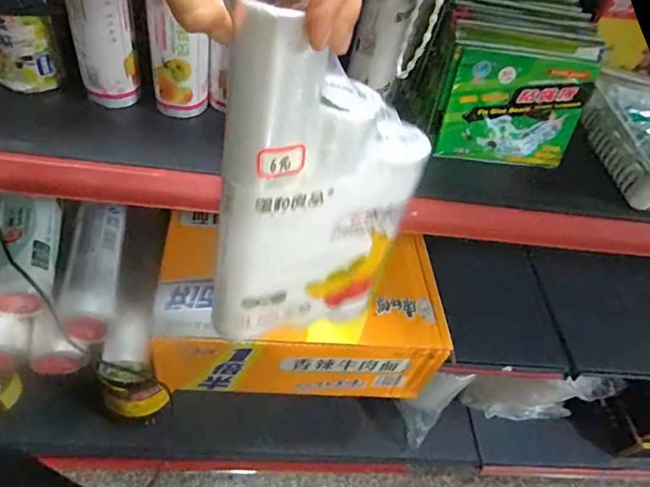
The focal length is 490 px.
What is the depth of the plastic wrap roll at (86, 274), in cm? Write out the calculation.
Edges: (100, 204), (79, 343)
Real span ≈ 21.4 cm
Span in the image = √((100 − 79)² + (343 − 204)²) = 141 px
Depth = focal length × real span / span in the image = 490 × 21.4 / 141 = 74.4 cm
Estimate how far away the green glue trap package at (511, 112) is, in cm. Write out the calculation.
Edges: (438, 91), (582, 114)
Real span ≈ 16.3 cm
Span in the image = √((582 − 438)² + (114 − 91)²) = 146 px
Depth = focal length × real span / span in the image = 490 × 16.3 / 146 = 54.7 cm
